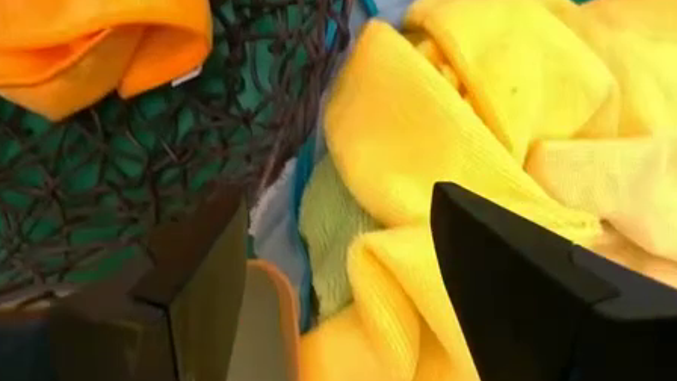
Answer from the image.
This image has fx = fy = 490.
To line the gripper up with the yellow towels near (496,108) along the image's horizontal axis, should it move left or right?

right

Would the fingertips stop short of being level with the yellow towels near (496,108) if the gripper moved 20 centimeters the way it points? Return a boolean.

false

